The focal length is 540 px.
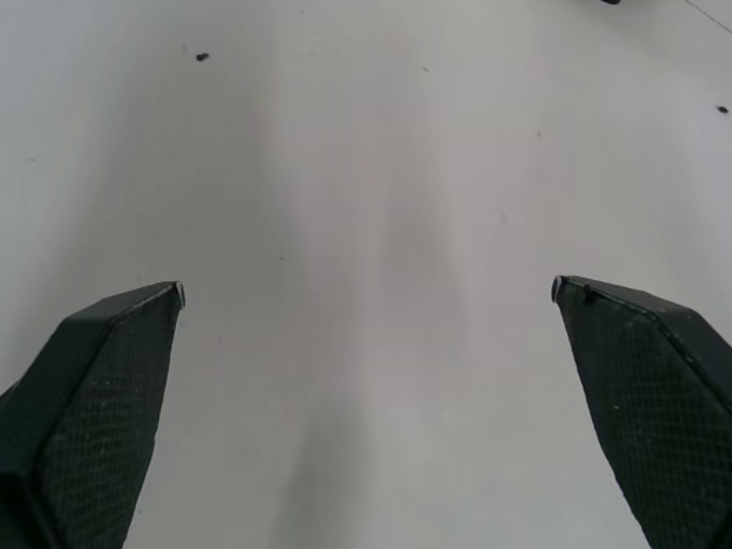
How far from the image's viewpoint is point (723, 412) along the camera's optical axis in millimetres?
62

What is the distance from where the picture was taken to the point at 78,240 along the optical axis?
13.4 cm

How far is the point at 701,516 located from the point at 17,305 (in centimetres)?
13.5

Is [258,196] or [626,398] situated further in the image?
[258,196]

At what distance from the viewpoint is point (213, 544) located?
0.349ft

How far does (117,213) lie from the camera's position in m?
0.141

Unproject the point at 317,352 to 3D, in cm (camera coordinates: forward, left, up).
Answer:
(13.7, 1.2, -2.0)

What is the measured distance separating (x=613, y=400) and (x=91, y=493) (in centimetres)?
7.4

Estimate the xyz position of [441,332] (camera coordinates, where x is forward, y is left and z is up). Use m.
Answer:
(0.147, -0.020, -0.016)

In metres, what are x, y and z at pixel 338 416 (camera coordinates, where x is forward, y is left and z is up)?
(0.130, 0.007, -0.034)

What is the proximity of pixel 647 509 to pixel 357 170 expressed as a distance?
121 millimetres

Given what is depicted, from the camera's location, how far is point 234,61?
178 mm

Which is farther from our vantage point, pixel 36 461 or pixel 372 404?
pixel 372 404

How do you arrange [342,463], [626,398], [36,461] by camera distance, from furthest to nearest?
1. [342,463]
2. [626,398]
3. [36,461]

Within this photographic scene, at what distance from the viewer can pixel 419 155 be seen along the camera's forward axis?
176 millimetres

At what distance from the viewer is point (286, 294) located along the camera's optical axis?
0.142m

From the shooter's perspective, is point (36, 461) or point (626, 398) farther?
point (626, 398)

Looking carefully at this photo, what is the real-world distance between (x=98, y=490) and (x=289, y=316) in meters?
0.076

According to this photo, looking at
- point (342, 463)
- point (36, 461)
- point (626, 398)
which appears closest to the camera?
point (36, 461)

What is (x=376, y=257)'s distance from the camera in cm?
15.5

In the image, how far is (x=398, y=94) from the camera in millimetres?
188

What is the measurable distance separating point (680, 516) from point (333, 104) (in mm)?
149

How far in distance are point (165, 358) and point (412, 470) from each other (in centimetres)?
6.6
